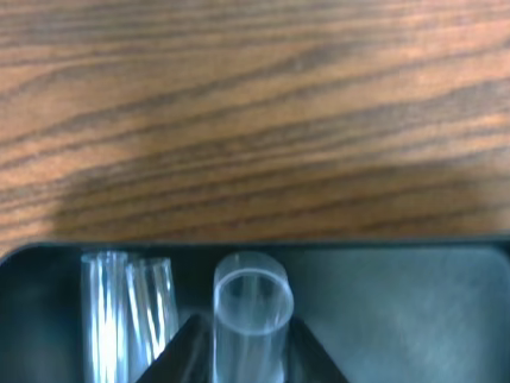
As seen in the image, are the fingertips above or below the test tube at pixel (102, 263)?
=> The fingertips appear below the test tube at pixel (102, 263) in the image.
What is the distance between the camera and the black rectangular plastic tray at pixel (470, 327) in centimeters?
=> Somewhere near 14 cm.
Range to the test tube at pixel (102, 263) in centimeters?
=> Close to 14 cm.
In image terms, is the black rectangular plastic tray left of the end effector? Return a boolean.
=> False
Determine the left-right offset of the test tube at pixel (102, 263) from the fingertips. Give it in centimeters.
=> 6 cm to the left, more or less.
